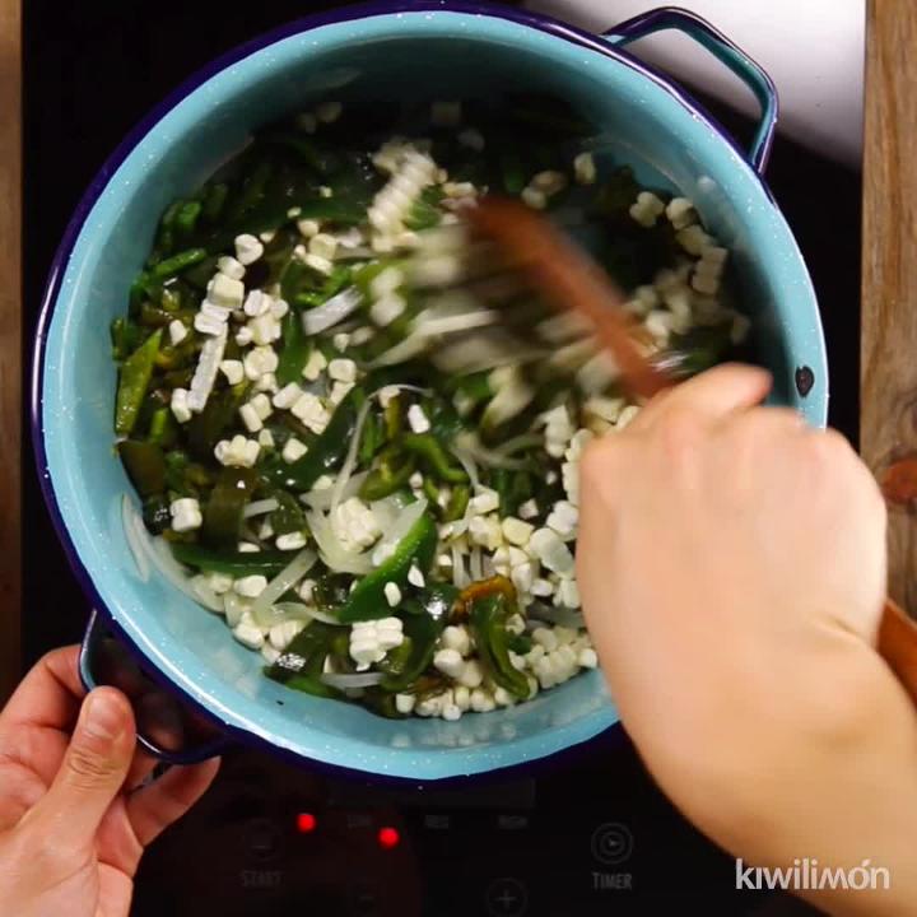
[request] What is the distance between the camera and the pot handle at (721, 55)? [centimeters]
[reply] Roughly 59.9 cm.
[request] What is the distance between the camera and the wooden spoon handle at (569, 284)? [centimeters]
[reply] Roughly 61.6 cm.
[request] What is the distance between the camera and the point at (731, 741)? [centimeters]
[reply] Roughly 46.4 cm.
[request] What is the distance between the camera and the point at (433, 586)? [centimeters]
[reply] Roughly 65.0 cm.
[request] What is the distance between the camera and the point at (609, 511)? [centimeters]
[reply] Roughly 49.1 cm.
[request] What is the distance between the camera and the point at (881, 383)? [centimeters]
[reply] Roughly 60.5 cm.
